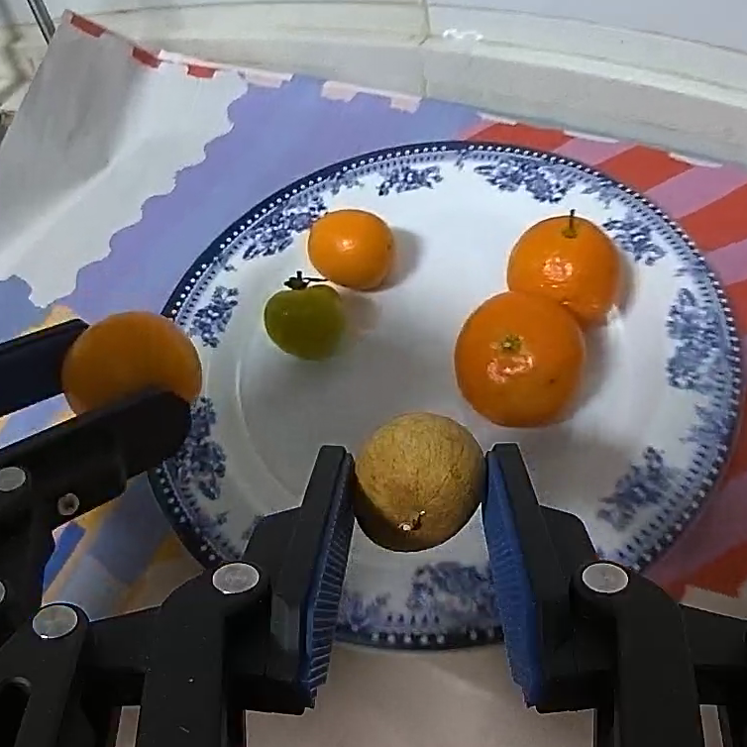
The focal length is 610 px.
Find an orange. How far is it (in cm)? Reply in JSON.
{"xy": [521, 349], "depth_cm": 17.6}
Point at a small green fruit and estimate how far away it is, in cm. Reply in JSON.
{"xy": [301, 317], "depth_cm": 21.4}
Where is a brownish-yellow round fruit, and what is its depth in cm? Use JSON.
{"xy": [417, 474], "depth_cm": 10.9}
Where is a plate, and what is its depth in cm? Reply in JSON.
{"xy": [637, 451], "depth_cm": 17.6}
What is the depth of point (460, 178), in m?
0.273
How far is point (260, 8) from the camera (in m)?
0.346
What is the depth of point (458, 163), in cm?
27.7
